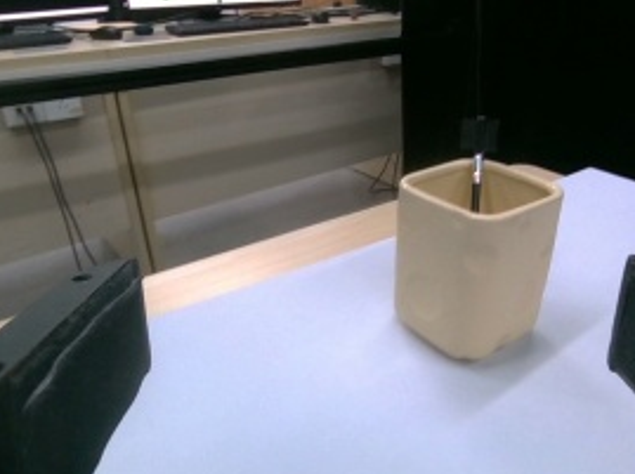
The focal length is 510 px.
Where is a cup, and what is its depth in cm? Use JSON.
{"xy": [475, 270], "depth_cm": 29.5}
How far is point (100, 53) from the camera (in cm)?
123.9
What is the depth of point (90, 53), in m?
1.226
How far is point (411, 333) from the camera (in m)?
0.365
